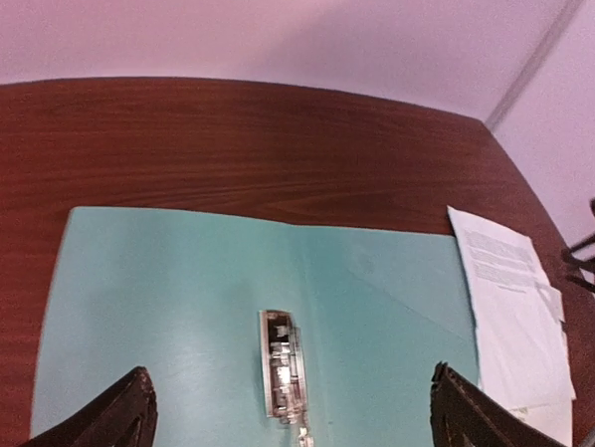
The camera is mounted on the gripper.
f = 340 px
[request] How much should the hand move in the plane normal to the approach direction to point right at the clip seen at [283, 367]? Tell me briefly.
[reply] Move 0.3 in to the left and 5.8 in down.
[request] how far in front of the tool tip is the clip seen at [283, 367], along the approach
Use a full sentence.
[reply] The approach-axis offset between the TCP and the clip seen at [283, 367] is 5.1 in.
